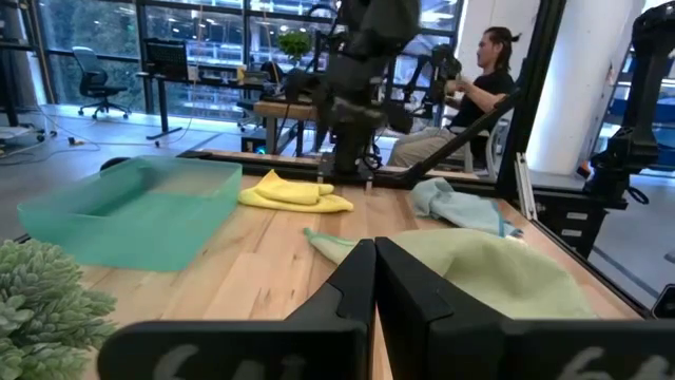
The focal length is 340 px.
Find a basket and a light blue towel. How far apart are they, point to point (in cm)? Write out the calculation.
Basket: pixel (133, 209), depth ≈ 50.5 cm
Light blue towel: pixel (455, 204), depth ≈ 58.7 cm
Offset in the image plane ≈ 50.5 cm
Depth offset = 58.7 − 50.5 = 8.2 cm
Straight-line distance = √(offset in the image plane² + depth offset²) = √(50.5² + 8.2²) = 51.2 cm
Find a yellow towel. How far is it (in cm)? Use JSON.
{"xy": [295, 194], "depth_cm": 58.1}
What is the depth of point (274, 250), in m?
0.447
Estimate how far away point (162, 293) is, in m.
0.345
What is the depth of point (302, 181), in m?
0.726
